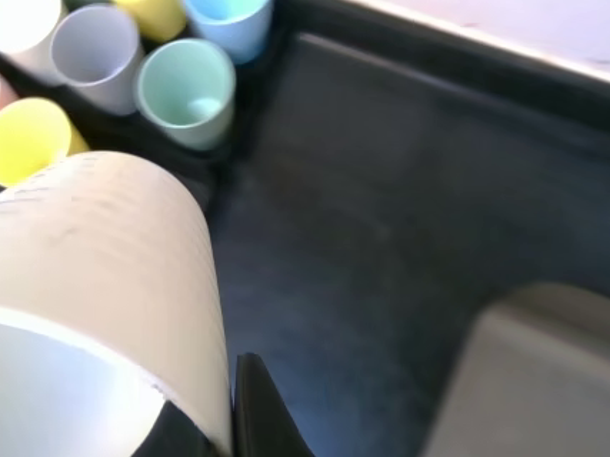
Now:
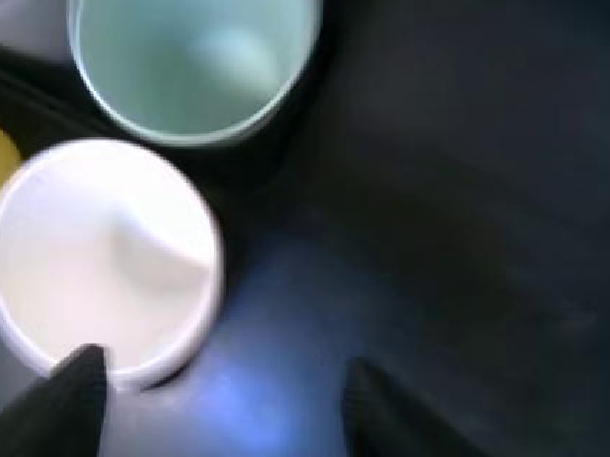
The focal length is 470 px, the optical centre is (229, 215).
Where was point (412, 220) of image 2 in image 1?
[292, 183]
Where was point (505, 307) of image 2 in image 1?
[341, 223]
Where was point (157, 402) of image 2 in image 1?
hidden
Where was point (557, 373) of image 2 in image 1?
[371, 254]
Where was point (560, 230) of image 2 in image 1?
[365, 184]
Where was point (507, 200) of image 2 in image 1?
[338, 171]
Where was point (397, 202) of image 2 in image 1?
[285, 174]
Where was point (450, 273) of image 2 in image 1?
[313, 207]
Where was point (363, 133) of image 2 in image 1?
[267, 143]
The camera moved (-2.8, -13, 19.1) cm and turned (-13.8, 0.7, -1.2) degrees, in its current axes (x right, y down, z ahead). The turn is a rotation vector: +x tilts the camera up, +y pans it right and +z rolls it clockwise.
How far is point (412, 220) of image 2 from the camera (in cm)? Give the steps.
Match in image 1: (292, 183)
Lens distortion: small
Without the rotation = (292, 183) rotated by (13.8, -0.7, 1.2) degrees = (291, 67)
Disparity in y = 67 - 220 = -153 px
Pixels from centre = 67 - 215 = -148 px
Depth = (focal length * move down - pixels from centre * move ahead) / disparity = (470 * (-13) - (-148) * 19.1) / (-153) = (-6110 - (-2826.8)) / (-153) = -3283.2 / (-153) = 21.5 cm
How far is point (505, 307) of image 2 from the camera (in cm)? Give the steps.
Match in image 1: (341, 223)
Lens distortion: small
Without the rotation = (341, 223) rotated by (13.8, -0.7, 1.2) degrees = (339, 111)
Disparity in y = 111 - 307 = -196 px
Pixels from centre = 111 - 215 = -104 px
Depth = (focal length * move down - pixels from centre * move ahead) / disparity = (470 * (-13) - (-104) * 19.1) / (-196) = (-6110 - (-1986.4)) / (-196) = -4123.6 / (-196) = 21.0 cm
